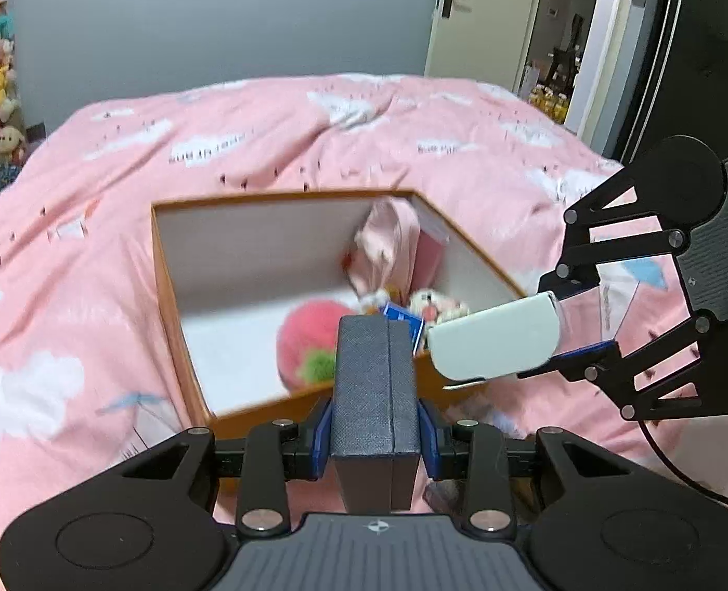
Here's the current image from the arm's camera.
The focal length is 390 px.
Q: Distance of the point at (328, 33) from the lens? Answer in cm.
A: 177.0cm
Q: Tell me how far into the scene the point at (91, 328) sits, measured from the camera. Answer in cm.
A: 26.1cm
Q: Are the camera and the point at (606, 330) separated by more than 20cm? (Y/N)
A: Y
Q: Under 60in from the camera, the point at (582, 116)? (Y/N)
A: N
